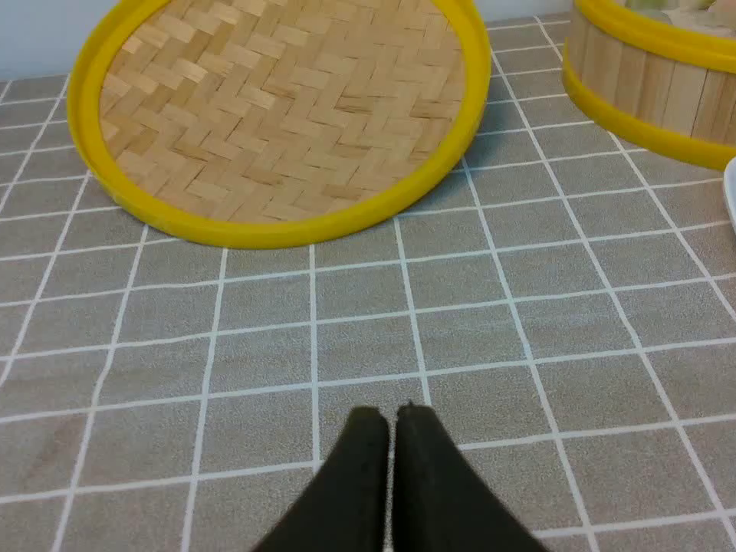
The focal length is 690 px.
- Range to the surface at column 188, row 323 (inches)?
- 13.1 in
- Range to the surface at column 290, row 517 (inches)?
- 3.2 in
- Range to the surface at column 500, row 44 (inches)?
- 21.4 in
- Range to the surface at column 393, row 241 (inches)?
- 14.5 in
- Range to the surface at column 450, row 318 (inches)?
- 12.7 in
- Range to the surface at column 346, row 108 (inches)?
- 16.4 in
